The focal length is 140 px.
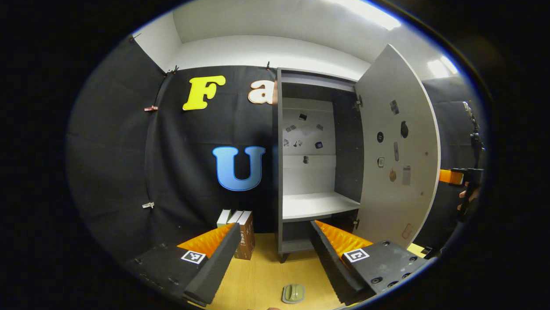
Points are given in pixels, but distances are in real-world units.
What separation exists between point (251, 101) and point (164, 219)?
1.06 m

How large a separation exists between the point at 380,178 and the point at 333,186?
398mm

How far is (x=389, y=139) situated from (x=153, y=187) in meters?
1.16

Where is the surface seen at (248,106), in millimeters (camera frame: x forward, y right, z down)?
(853, -173, -360)

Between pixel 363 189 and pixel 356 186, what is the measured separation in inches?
2.71

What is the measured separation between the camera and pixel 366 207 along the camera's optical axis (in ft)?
1.41

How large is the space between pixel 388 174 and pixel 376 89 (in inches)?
13.88

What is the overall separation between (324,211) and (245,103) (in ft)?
2.69

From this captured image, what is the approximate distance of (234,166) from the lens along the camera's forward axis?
0.80 meters

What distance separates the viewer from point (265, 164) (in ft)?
2.77

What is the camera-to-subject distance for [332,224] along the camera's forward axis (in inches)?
24.49

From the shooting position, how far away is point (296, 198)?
662 mm

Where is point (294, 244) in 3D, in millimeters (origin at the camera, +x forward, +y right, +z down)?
(480, 86, 427)

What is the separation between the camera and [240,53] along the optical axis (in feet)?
2.94

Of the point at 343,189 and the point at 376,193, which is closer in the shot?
the point at 376,193

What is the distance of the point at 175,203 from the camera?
67.0 centimetres

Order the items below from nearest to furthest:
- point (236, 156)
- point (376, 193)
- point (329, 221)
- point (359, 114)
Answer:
point (376, 193) < point (359, 114) < point (329, 221) < point (236, 156)

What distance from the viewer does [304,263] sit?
1.463 ft

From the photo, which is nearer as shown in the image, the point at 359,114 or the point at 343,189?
the point at 359,114

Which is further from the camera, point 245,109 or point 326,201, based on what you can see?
point 245,109

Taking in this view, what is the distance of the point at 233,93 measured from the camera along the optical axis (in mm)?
833

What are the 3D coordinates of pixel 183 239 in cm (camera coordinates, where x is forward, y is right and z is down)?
(64.2, -63.4, 66.0)

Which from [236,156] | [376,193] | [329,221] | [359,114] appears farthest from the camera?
[236,156]
